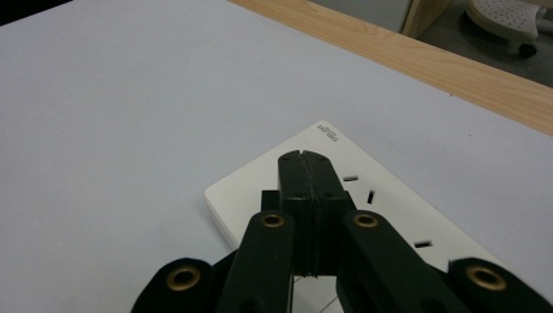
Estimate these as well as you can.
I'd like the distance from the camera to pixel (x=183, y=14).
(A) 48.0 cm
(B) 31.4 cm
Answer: B
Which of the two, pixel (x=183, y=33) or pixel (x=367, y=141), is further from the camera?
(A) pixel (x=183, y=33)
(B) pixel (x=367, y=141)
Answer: A
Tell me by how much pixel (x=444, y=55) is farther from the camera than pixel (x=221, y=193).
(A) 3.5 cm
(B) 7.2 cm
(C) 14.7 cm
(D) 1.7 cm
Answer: C
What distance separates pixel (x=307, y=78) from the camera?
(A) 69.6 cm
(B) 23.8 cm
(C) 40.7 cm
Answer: B
